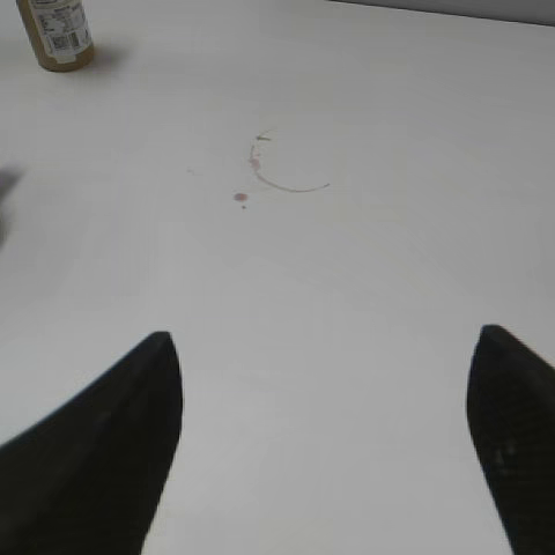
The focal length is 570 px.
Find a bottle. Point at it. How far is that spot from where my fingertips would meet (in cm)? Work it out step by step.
Where the fingertips would meet: at (329, 375), depth ~ 12.1 cm
Bottle: at (57, 26), depth ~ 48.0 cm
Ahead = object depth - fingertip depth = 48.0 - 12.1 = 35.9 cm
Right of the fingertips ~ -23.2 cm
Down from the fingertips ~ -21.9 cm
Distance = sqrt(ahead**2 + right**2 + down**2) = sqrt(35.9**2 + (-23.2)**2 + (-21.9)**2) = 48.0 cm
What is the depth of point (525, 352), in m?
0.107
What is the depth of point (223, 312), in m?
0.374
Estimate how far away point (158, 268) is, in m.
0.391
